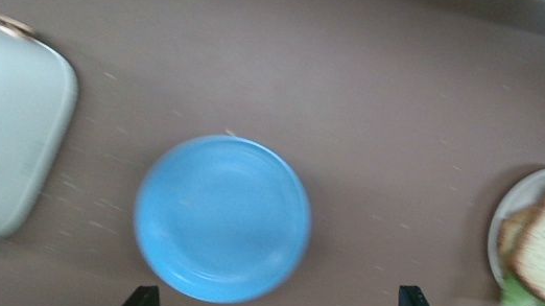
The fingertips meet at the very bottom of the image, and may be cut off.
For the tool tip to get to the white toaster at 10,148, move it 10.6 inches left, 1.4 inches up and 8.6 inches forward.
With respect to the gripper tips, the lateral displacement of the blue plate at 221,218 is 3.7 inches left.
The fingertips would draw even with the blue plate at 221,218 after a forward move of 12.7 inches.
